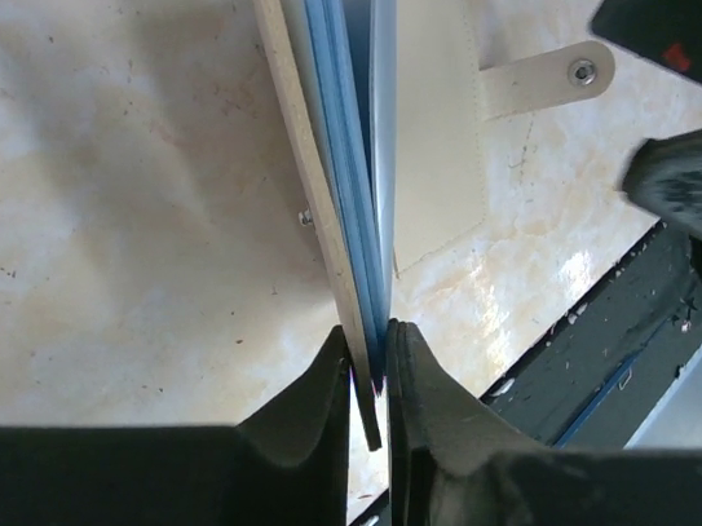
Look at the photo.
- How far do you reckon the surface at (582, 10) is from the surface at (83, 482) (inches)? Reply in plain English.
- The distance is about 11 inches.
- the surface at (335, 67) vs the surface at (473, 358), which is further away
Reply in plain English.
- the surface at (473, 358)
- How far off is the surface at (652, 309) from whoever took this picture (inches)? Reply in plain English.
- Around 13 inches.
- Out of the surface at (588, 184) and the surface at (457, 153), which one is the farther away? Reply in plain English.
- The surface at (588, 184) lies farther out.
- Depth comparison between the surface at (83, 482) and the surface at (582, 10): which is farther? Reply in plain English.
- Probably the surface at (582, 10).
